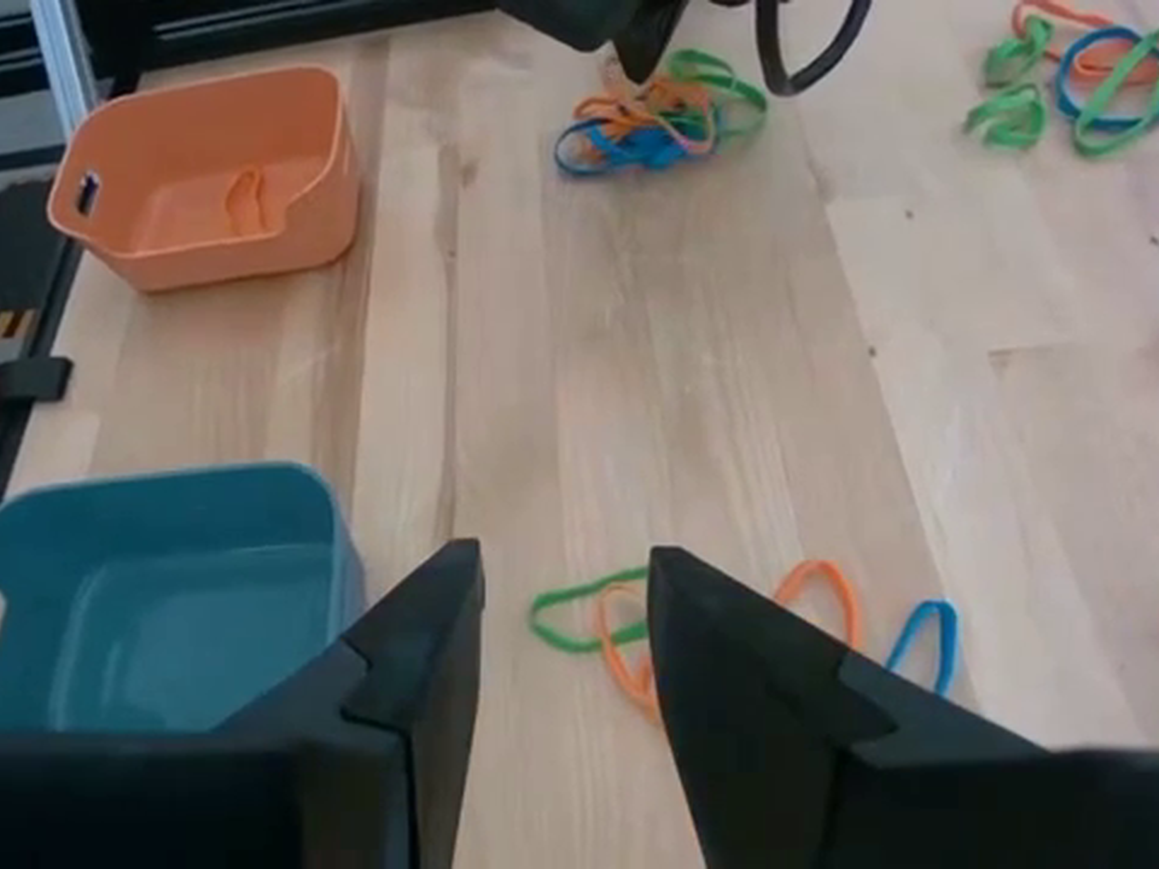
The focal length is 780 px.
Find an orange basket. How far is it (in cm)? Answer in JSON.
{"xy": [208, 182], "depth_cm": 46.8}
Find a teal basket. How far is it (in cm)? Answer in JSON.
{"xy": [153, 590], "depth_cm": 34.4}
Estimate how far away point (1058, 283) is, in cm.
34.5
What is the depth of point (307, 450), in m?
0.371
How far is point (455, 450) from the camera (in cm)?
35.7
